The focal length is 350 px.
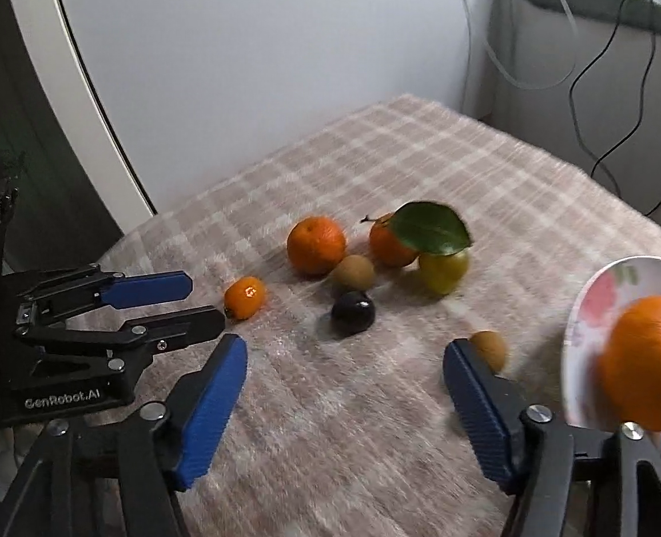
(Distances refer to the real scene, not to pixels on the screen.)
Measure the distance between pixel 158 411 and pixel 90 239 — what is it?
1.319ft

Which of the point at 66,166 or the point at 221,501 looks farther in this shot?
the point at 66,166

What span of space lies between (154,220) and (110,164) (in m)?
0.072

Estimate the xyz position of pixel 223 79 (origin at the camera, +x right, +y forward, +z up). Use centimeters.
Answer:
(-10.7, 30.2, 18.5)

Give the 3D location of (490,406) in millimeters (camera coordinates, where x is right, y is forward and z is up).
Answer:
(40, 78, -35)

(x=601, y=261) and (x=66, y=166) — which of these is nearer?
(x=601, y=261)

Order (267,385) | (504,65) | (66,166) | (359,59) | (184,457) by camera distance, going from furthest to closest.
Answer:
(504,65) → (359,59) → (66,166) → (267,385) → (184,457)

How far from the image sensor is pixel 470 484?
13.9 centimetres

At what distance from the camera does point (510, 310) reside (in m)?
0.201

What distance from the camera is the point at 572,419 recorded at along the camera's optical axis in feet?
0.395

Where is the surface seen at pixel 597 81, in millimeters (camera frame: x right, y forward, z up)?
(406, 365, 281)

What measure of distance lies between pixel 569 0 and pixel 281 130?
48.3 centimetres

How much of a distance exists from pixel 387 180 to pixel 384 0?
0.828 ft

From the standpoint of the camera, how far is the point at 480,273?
0.732 feet

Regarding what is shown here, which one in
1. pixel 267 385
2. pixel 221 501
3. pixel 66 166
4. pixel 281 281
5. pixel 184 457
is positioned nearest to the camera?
pixel 184 457

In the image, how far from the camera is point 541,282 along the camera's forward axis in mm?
208

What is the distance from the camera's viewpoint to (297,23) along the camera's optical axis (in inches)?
11.98

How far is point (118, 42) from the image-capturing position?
218mm

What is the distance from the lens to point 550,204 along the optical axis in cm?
25.2

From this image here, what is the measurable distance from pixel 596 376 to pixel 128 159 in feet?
1.329

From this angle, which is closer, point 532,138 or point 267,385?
point 267,385

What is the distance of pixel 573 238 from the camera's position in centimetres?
22.6

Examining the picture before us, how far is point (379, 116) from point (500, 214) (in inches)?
7.72
